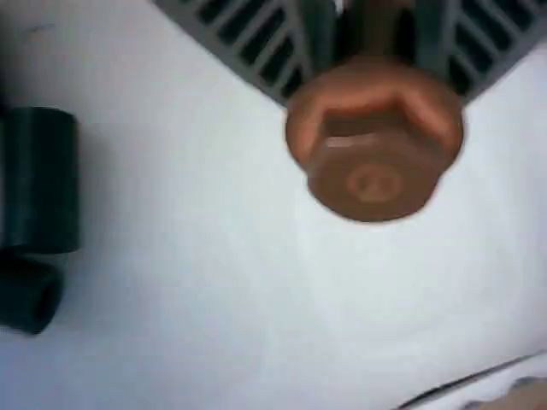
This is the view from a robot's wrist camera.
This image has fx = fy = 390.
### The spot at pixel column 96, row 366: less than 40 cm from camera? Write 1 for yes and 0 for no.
1

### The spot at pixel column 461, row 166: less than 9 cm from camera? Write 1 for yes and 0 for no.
0

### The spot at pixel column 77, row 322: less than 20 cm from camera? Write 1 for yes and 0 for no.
0

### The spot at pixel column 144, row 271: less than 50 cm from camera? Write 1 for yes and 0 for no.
1

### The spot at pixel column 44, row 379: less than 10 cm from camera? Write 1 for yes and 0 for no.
0

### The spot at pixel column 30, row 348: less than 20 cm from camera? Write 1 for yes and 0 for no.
0

